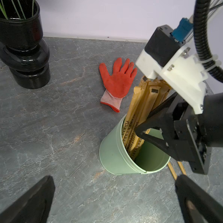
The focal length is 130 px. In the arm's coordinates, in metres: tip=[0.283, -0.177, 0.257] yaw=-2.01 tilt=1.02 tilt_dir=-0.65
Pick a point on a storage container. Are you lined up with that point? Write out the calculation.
Storage container: at (112, 156)
Spot straight below the gripper: (79, 185)
Error right in the picture ≈ 0.048 m
Error up in the picture ≈ 0.047 m
Picture right, in the arm's axes = (cos(yaw), sin(yaw)) = (cos(-2.01), sin(-2.01)) = (-0.425, -0.905)
Picture up, in the arm's axes = (-sin(yaw), cos(yaw)) = (0.905, -0.425)
Move = error right · picture right + error up · picture up = 0.048 · (-0.425, -0.905) + 0.047 · (0.905, -0.425) = (0.022, -0.063) m
Target = tip + move = (0.283, -0.177) + (0.022, -0.063) = (0.305, -0.240) m
Distance to move = √(0.022² + (-0.063)²) = 0.067 m
Lined up (within 0.02 m)? 0.067 ≥ 0.02, so no
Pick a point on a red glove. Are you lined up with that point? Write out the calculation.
Red glove: at (117, 82)
Spot straight below the gripper: (79, 185)
Error right in the picture ≈ 0.090 m
Error up in the picture ≈ 0.300 m
Picture right, in the arm's axes = (cos(yaw), sin(yaw)) = (cos(-2.01), sin(-2.01)) = (-0.425, -0.905)
Picture up, in the arm's axes = (-sin(yaw), cos(yaw)) = (0.905, -0.425)
Move = error right · picture right + error up · picture up = 0.090 · (-0.425, -0.905) + 0.300 · (0.905, -0.425) = (0.233, -0.209) m
Target = tip + move = (0.283, -0.177) + (0.233, -0.209) = (0.516, -0.386) m
Distance to move = √(0.233² + (-0.209)²) = 0.313 m
Lined up (within 0.02 m)? 0.313 ≥ 0.02, so no
